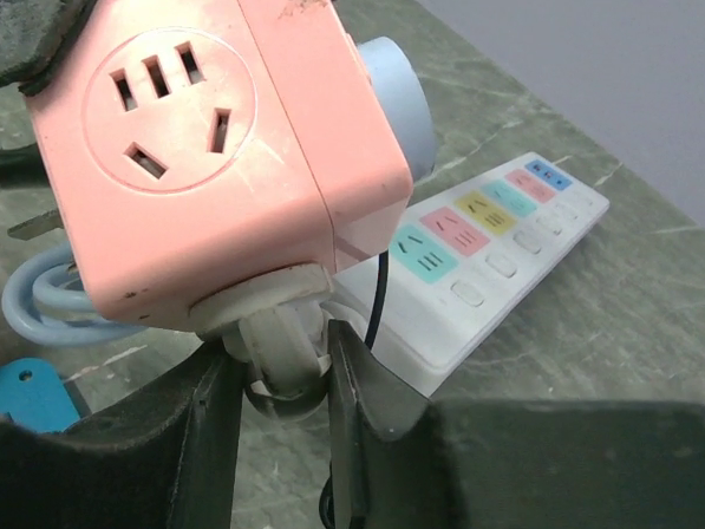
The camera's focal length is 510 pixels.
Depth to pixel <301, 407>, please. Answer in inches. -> 4.7 inches
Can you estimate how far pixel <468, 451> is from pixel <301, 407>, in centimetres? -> 9.2 centimetres
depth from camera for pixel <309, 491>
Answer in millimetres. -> 254 millimetres
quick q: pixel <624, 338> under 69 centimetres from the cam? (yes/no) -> yes
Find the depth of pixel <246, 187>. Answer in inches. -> 3.6 inches
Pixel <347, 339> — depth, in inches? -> 4.9 inches
